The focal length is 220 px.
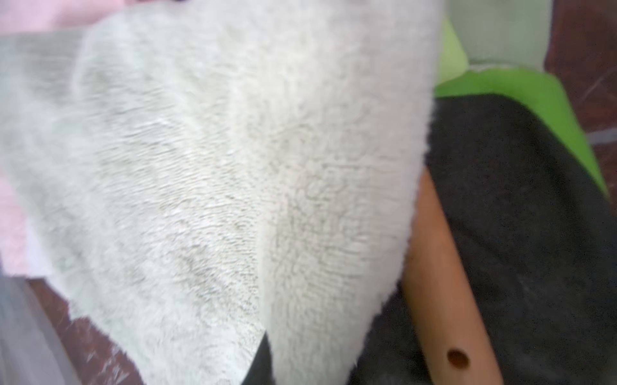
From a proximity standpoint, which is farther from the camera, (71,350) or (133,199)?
(71,350)

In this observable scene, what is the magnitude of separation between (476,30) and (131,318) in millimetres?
211

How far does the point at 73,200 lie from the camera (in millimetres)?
111

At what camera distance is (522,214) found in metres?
0.085

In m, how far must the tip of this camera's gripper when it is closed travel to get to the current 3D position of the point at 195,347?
0.065

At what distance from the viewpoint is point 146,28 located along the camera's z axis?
8.4 centimetres

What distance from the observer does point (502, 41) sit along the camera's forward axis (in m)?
0.087

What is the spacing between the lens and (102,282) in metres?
0.119

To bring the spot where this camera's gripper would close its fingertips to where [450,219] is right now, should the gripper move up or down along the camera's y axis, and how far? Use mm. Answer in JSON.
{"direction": "up", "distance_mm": 41}

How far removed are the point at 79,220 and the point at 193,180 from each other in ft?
0.243

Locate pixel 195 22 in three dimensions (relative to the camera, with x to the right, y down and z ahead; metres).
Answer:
(-0.038, -0.057, 0.077)

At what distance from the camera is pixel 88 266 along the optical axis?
11.8 centimetres

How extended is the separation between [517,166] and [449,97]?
36 mm

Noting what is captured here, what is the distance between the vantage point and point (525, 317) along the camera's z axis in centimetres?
8.5

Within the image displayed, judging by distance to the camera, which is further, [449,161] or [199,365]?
[199,365]

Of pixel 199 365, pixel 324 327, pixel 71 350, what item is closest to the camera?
pixel 324 327

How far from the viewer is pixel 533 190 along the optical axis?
8.4 centimetres

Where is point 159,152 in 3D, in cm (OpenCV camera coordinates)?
(-6.3, -1.7, 9.4)

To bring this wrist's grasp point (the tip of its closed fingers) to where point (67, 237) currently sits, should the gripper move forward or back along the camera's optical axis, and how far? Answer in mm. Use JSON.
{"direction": "forward", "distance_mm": 21}

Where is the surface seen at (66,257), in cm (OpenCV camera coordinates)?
(-13.0, 3.3, 11.8)

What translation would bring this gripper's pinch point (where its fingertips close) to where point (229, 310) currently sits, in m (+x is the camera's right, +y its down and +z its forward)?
(-0.036, 0.002, 0.010)

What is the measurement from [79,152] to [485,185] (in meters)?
0.180

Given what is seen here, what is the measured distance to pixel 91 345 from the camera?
19.3 cm

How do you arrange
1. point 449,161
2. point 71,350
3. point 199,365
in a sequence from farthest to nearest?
point 71,350 > point 199,365 > point 449,161

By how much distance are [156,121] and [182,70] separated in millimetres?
24

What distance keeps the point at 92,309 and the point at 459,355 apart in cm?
18.3

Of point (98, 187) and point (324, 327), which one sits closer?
point (324, 327)
